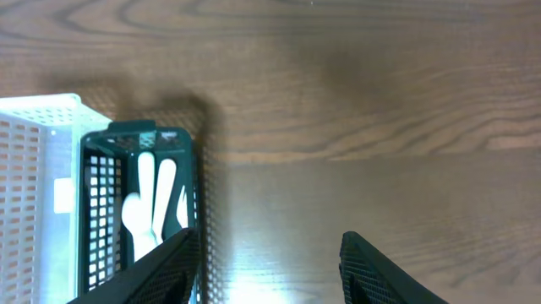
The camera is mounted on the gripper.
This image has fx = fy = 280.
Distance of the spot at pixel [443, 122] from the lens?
38.8 cm

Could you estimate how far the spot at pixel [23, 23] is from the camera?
41.9 cm

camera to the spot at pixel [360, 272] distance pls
8.0 cm

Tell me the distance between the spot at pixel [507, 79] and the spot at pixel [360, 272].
46.9 cm

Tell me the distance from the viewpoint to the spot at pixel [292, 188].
38.1 cm

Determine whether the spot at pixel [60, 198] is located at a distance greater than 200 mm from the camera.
yes

